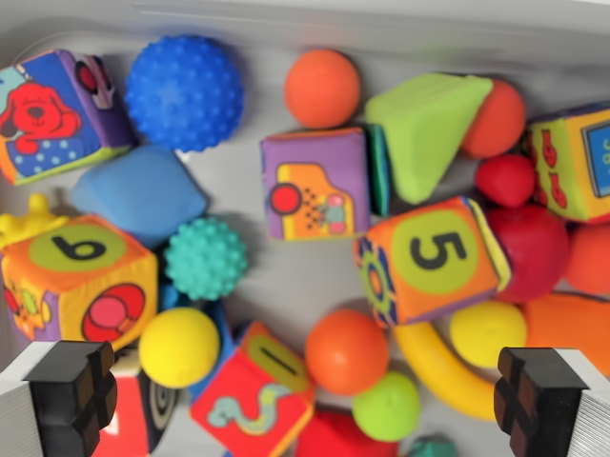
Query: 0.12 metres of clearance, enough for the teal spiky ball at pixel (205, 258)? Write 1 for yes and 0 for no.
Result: 1
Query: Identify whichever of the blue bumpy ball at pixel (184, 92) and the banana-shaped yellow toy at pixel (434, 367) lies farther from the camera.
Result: The banana-shaped yellow toy.
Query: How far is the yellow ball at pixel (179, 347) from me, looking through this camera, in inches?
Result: 14.5 inches.
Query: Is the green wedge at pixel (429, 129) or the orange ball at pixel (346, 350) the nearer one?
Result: The green wedge.
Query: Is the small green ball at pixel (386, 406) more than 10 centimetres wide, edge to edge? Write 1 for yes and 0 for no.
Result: 0
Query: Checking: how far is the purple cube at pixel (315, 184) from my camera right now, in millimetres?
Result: 346 millimetres.
